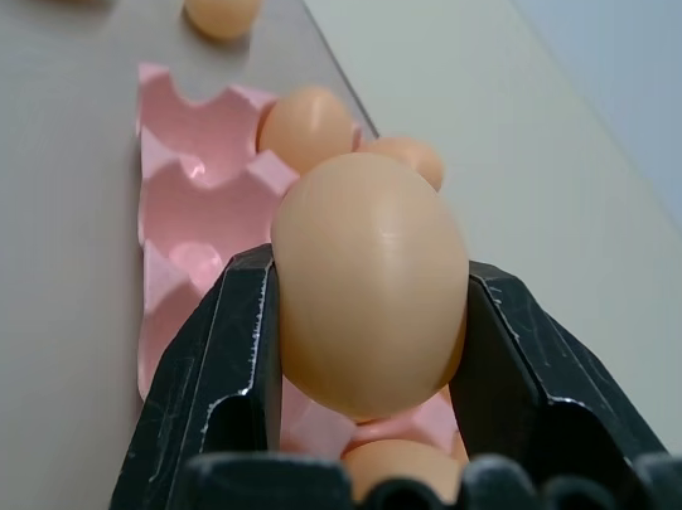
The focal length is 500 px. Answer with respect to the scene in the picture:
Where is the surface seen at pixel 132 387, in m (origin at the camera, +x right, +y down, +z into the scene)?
(-0.066, 0.042, 0.156)

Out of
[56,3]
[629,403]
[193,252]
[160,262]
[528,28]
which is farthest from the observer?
[528,28]

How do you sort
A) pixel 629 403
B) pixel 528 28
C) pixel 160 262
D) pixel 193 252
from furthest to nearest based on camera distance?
pixel 528 28 → pixel 193 252 → pixel 160 262 → pixel 629 403

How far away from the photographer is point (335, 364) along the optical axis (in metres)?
0.079

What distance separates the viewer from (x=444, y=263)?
82mm

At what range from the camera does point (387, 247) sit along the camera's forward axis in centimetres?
7.9

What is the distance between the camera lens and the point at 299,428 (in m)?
0.141

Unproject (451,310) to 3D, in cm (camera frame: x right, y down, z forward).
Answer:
(1.8, 0.9, 8.1)

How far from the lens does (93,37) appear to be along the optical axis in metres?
0.216

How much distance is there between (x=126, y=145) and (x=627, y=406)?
196 millimetres

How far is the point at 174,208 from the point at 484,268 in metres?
0.117

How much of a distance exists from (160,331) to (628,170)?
547 millimetres

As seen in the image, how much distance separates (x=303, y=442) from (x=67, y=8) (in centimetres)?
21.4

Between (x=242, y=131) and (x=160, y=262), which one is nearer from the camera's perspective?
(x=160, y=262)

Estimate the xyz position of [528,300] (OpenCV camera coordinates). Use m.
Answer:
(0.029, 0.007, 0.078)

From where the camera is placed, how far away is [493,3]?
0.593m

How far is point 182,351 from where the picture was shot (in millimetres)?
67

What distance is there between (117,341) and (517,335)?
0.133 m

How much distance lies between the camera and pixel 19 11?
0.199 metres

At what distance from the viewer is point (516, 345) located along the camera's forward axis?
0.228 feet

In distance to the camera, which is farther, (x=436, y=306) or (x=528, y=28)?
(x=528, y=28)

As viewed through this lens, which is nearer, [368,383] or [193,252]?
[368,383]
